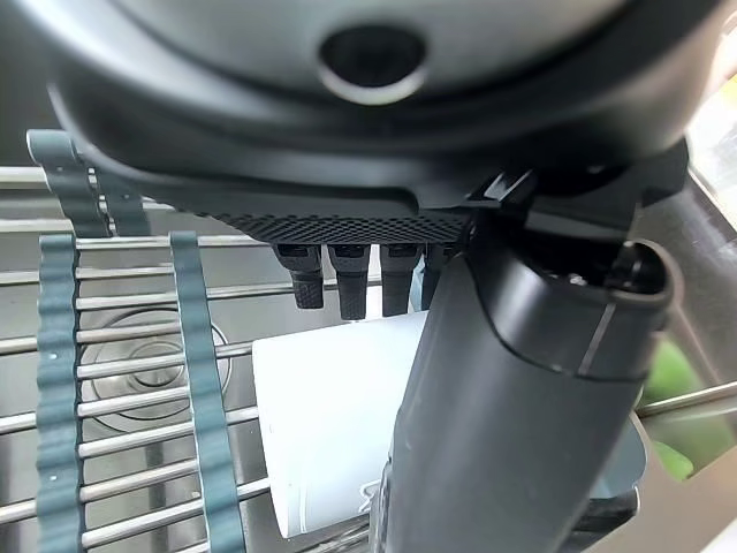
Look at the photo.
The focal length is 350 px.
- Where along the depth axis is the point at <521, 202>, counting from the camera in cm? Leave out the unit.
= 6.3
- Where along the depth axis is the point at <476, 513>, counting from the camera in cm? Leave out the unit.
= 8.1
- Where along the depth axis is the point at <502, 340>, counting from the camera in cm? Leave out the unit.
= 6.8
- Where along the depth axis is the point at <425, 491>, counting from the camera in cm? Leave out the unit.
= 8.7
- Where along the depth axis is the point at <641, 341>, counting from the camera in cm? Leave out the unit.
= 6.2
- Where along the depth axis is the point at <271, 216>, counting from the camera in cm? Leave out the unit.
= 7.2
